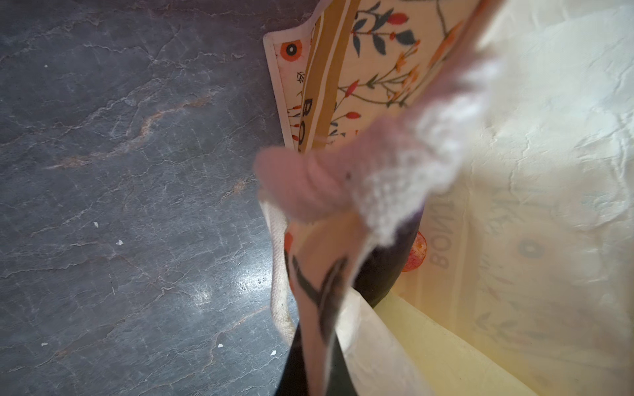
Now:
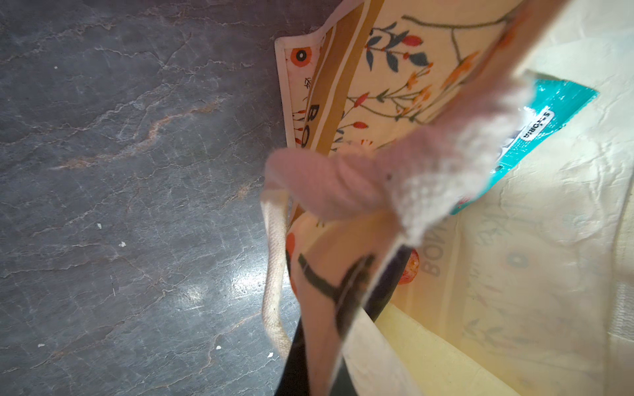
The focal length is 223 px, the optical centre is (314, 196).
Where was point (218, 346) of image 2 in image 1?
[220, 345]
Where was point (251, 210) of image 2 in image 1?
[248, 205]
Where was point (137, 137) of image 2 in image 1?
[129, 134]
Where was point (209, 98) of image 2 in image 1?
[200, 92]
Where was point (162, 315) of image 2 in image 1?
[162, 313]
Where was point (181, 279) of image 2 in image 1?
[180, 277]
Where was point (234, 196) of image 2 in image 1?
[230, 191]
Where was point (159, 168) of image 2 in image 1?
[153, 164]
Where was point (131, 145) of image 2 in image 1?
[124, 142]
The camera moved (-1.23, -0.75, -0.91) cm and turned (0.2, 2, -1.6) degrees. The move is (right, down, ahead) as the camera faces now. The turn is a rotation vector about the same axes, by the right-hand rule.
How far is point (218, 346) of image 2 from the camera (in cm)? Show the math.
In image 1: (220, 345)
Lens distortion: small, but non-square pixels can throw off triangulation
Depth ≈ 31.6 cm
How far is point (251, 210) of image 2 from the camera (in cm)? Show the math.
In image 1: (248, 205)
Lens distortion: small
With the camera's turn undone = (248, 205) rotated by (-0.2, -2, 1.6) degrees = (239, 204)
Shift in x = 239 − 251 = -12 px
Pixels from centre = 239 − 314 = -75 px
Depth = (focal length × move right − pixels from centre × move ahead) ÷ shift = (223 × (-1.23) − (-75) × (-0.91)) ÷ (-12) = (-274.29 − 68.25) ÷ (-12) = -342.54 ÷ (-12) = 28.5 cm
